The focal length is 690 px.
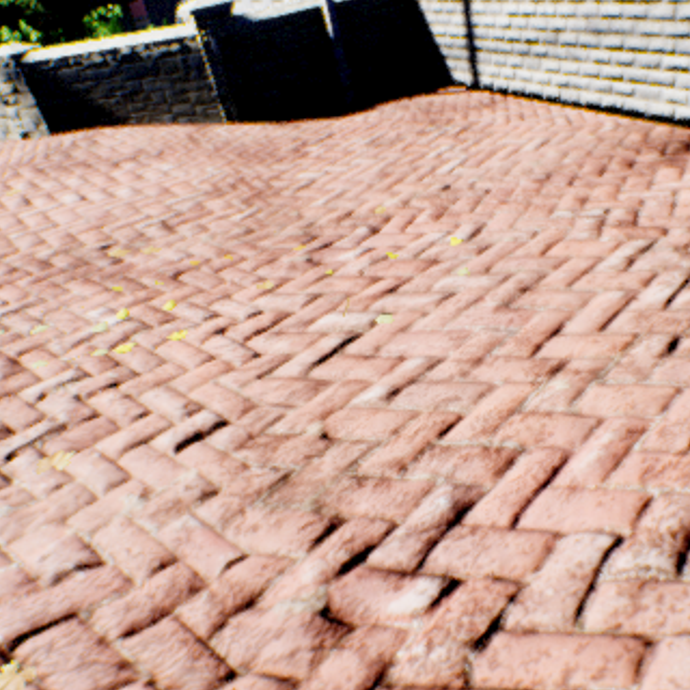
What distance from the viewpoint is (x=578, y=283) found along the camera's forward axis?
3.32 metres

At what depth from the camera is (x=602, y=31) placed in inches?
209

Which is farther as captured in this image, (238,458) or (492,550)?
(238,458)

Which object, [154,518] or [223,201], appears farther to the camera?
[223,201]

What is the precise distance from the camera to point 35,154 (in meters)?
7.37

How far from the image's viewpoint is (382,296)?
361 cm

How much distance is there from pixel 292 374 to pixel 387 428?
0.64 metres

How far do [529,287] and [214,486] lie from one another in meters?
1.79

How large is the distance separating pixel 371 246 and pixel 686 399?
221 centimetres

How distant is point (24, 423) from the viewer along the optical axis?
3179 millimetres

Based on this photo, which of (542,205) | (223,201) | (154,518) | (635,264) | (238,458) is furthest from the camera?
(223,201)

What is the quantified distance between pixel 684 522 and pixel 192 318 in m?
2.65

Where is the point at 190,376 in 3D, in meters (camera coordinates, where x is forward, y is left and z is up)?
(3.29, 0.69, -0.14)

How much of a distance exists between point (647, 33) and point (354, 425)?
161 inches

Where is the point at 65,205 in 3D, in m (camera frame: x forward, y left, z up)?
(5.75, 2.15, 1.09)

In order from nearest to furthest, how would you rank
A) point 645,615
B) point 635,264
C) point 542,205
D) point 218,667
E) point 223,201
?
1. point 645,615
2. point 218,667
3. point 635,264
4. point 542,205
5. point 223,201

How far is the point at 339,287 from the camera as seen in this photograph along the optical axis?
3.79 metres

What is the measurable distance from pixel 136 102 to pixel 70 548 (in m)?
6.20

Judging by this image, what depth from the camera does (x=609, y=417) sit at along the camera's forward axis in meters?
2.45

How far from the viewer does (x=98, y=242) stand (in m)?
4.98

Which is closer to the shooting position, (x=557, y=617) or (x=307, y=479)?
(x=557, y=617)

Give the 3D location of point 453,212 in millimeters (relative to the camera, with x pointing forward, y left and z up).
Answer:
(4408, -721, 857)

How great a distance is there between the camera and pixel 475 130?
591cm
